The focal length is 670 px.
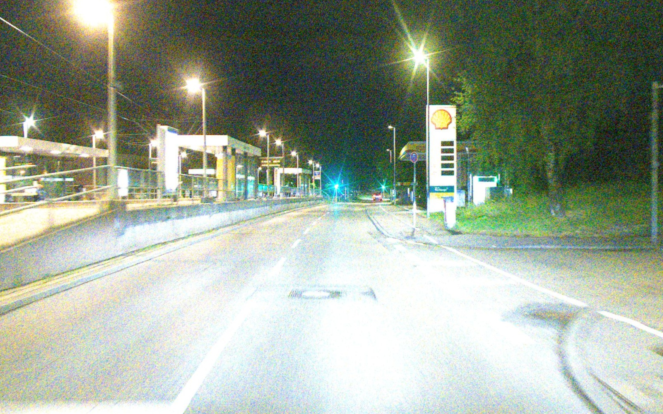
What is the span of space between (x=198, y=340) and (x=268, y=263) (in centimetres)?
717

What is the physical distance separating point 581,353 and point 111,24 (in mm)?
11790

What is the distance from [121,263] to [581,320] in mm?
8533

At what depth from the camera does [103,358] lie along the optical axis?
6.04 meters

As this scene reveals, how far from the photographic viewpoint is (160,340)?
677 centimetres

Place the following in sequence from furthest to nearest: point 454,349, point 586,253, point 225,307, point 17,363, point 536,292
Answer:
1. point 586,253
2. point 536,292
3. point 225,307
4. point 454,349
5. point 17,363

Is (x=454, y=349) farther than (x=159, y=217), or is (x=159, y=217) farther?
(x=159, y=217)

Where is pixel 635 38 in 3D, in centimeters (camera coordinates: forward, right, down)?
(2230, 1032, -545)

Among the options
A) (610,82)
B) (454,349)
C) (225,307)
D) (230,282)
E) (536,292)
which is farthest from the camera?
(610,82)

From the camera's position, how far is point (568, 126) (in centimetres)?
2302

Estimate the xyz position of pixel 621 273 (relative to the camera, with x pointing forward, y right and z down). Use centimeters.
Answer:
(1210, 529, 116)

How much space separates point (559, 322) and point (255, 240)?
13.6 meters

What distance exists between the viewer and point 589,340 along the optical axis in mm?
6495

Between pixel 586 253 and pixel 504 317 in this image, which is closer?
pixel 504 317

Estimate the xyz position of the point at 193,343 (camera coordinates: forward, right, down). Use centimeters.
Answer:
(655, -134, 126)

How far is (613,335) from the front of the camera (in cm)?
665

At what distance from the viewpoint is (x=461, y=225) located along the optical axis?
80.0 feet

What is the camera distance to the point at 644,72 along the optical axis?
2661 cm

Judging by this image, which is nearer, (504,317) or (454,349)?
(454,349)

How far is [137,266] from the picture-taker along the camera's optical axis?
1307cm

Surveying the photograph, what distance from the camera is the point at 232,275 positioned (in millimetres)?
12132

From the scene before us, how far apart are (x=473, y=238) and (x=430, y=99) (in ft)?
47.1

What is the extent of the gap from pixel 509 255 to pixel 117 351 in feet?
37.8
